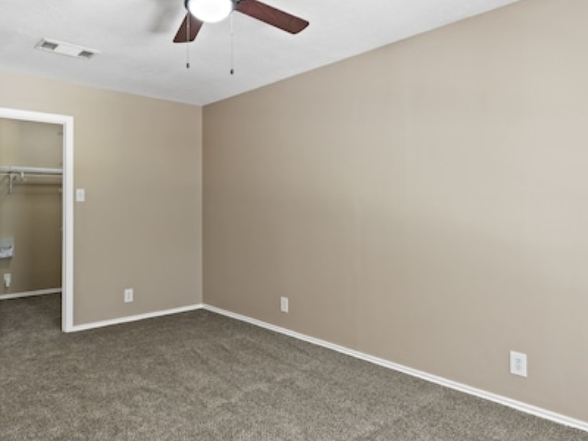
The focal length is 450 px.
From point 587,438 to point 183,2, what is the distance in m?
3.22

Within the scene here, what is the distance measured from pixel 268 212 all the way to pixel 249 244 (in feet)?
1.46

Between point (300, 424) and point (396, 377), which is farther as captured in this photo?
point (396, 377)

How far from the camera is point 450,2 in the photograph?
107 inches

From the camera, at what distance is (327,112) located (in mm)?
3852

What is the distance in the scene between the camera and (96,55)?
3.44m

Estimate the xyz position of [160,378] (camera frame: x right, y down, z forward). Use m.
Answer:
(-0.93, 1.10, 3.11)

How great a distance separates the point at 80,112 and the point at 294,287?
2644 millimetres

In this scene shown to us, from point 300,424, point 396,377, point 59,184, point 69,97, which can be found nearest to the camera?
point 300,424

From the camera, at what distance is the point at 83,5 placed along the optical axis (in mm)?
2585

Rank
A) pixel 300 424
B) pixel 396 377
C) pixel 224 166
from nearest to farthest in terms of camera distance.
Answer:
1. pixel 300 424
2. pixel 396 377
3. pixel 224 166

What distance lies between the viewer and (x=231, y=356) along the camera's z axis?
11.8 feet

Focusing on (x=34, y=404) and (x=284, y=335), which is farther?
(x=284, y=335)

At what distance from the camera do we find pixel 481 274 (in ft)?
9.64

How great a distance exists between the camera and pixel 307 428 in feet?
8.12

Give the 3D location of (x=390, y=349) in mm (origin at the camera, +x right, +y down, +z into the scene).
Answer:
(706, 955, 3441)

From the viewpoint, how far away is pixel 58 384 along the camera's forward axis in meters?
2.96

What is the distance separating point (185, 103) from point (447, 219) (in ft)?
10.7

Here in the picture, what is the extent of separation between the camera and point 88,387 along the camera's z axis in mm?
2929

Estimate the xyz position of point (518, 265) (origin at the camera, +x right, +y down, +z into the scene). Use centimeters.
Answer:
(131, 26, 278)

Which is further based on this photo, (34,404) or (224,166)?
(224,166)

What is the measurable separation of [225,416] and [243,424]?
14 cm

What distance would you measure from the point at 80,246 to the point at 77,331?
0.81 metres
